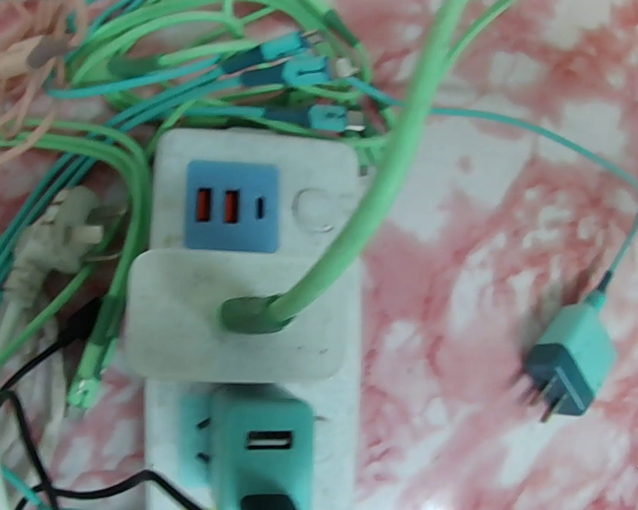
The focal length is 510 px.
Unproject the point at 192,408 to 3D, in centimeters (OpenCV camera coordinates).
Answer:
(-4.3, 5.2, 16.5)

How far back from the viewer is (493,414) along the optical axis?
0.767 feet

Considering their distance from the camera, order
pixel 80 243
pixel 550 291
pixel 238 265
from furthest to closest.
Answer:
pixel 550 291 → pixel 80 243 → pixel 238 265

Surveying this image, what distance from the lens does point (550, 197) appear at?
0.267 metres

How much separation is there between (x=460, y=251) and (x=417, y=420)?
8.3 centimetres

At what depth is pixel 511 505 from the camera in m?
0.230

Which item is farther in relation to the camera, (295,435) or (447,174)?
(447,174)

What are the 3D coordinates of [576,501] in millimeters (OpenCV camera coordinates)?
(161, 139, 244)

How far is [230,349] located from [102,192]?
118mm

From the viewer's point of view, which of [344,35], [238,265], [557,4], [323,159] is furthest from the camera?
[557,4]

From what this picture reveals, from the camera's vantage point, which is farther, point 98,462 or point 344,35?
point 344,35

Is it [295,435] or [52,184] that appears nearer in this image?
[295,435]

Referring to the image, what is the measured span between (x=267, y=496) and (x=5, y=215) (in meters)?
0.157

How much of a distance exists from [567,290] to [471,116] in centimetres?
10.9

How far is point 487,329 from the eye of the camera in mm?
240

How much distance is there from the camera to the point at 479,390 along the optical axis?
233mm

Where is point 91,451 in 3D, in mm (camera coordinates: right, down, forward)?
(-90, 79, 179)

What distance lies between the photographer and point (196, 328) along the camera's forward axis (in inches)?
4.51

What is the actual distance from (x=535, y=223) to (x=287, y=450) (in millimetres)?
197

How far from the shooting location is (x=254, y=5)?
0.770 feet

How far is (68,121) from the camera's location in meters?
0.191

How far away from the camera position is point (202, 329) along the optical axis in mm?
115

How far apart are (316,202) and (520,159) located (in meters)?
0.141
